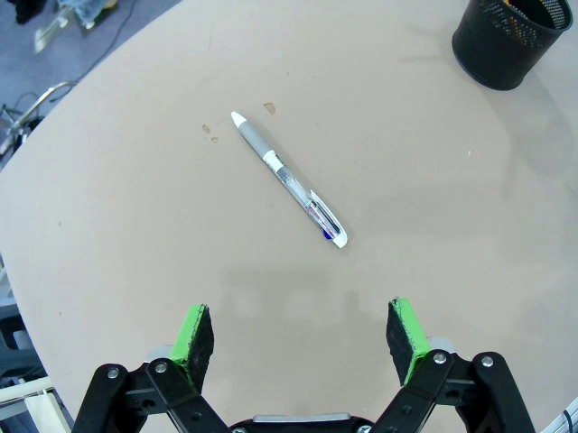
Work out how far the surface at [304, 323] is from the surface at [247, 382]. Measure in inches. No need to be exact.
Roughly 3in.
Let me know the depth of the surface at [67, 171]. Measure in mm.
Estimated at 290mm.
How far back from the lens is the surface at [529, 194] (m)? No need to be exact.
The surface at [529, 194] sits about 0.22m away.
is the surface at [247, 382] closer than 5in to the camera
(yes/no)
no
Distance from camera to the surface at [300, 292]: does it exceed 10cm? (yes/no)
yes
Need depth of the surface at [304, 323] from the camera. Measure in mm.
It's about 239mm away.
